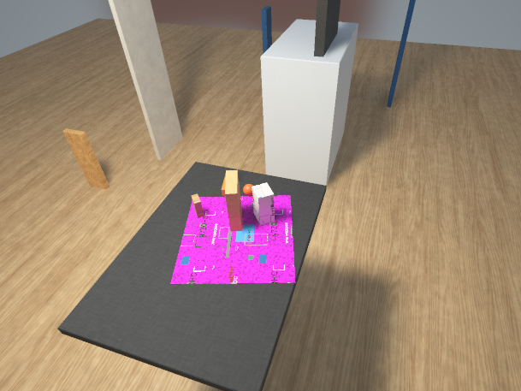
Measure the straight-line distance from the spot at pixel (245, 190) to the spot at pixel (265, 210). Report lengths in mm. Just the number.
145
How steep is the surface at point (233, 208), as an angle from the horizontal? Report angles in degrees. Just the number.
90
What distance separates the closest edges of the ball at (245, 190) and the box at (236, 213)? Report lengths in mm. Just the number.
47
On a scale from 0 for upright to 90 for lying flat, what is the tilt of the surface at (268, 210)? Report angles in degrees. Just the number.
0
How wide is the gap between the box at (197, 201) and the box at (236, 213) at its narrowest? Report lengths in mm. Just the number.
85
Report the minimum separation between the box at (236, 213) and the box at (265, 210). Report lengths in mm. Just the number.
38
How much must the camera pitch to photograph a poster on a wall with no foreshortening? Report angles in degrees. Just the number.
41
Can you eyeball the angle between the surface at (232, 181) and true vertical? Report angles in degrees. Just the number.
90
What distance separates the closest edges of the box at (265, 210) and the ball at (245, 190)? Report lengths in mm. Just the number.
74
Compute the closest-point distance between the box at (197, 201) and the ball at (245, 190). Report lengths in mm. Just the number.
148
